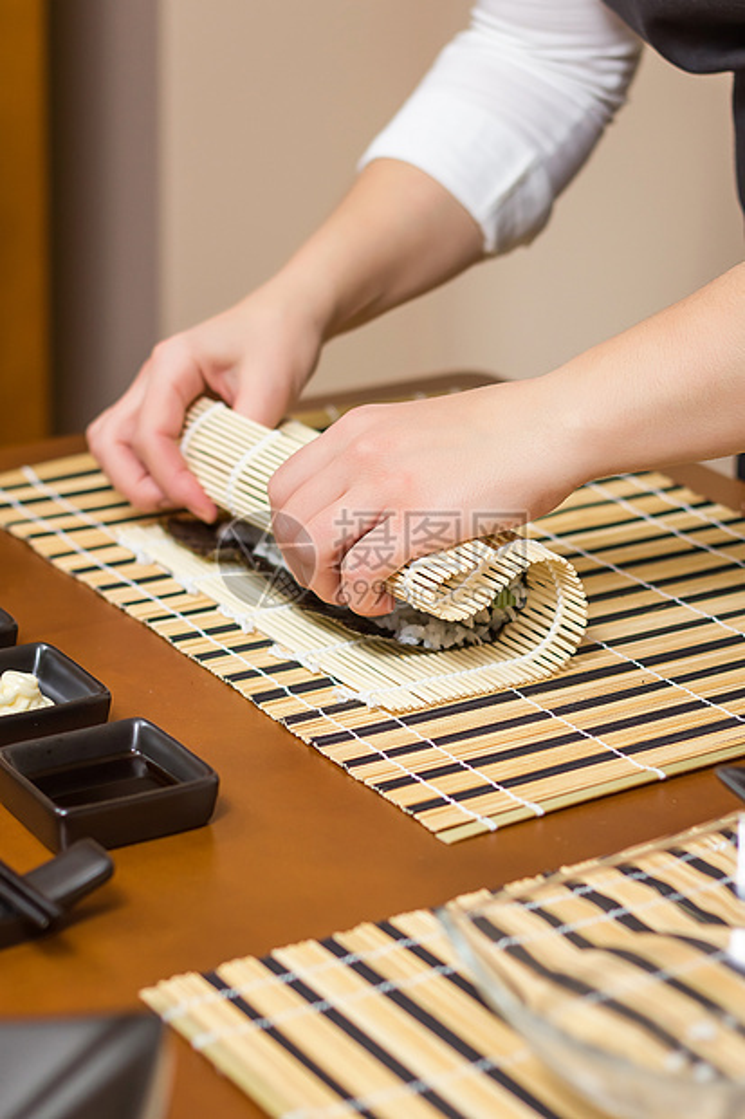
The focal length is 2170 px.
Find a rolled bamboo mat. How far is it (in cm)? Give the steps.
Location: (419, 582)
Endpoints: (184, 430), (581, 628)
Apparent size = sqrt((581 - 184)^2 + (628 - 430)^2) = 444 px
True size ≈ 23.0 cm
Distance = focal length * true size / apparent size = 2170 * 23.0 / 444 = 112.4 cm
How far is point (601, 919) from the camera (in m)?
0.871
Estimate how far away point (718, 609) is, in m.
1.179
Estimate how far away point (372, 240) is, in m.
1.363
